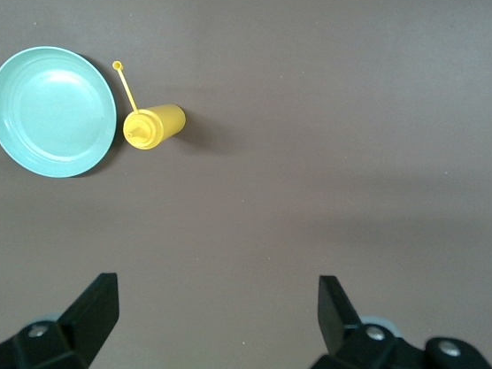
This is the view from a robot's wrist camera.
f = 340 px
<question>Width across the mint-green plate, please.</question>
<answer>19.9 centimeters</answer>
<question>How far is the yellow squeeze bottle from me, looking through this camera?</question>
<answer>39.8 centimeters</answer>
